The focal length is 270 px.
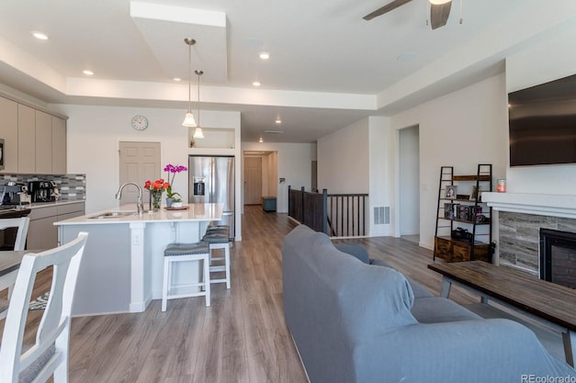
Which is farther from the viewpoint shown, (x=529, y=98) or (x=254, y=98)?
(x=254, y=98)

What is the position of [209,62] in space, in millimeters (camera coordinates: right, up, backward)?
(-1034, 1701, -3575)

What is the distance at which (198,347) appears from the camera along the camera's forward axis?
2040mm

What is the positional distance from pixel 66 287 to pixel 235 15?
276 cm

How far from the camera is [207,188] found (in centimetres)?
549

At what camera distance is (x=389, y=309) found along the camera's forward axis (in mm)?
1036

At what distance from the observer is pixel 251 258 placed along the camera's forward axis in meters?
4.40

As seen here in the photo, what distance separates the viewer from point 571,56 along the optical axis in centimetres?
260

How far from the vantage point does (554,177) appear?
2.86 m

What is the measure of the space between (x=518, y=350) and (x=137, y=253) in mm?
2803

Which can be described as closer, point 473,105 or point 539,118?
point 539,118

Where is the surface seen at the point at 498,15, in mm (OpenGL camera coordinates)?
(2215, 1858, -2864)

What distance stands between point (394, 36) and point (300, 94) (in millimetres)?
2213

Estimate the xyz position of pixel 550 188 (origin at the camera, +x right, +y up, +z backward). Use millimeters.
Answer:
(2778, 30, -2882)

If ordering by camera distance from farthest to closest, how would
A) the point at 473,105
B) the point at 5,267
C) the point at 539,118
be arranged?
the point at 473,105
the point at 539,118
the point at 5,267

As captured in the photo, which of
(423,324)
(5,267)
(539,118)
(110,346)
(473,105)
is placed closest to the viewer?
(423,324)

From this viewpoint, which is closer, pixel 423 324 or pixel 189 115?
pixel 423 324

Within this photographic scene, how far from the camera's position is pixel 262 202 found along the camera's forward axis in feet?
39.3

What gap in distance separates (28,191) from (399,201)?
697cm

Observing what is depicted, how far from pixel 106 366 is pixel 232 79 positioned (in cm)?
404

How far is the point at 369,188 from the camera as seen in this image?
6.21 metres

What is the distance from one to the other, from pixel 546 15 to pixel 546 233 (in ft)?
7.07

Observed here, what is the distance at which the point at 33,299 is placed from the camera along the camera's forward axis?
9.35 ft
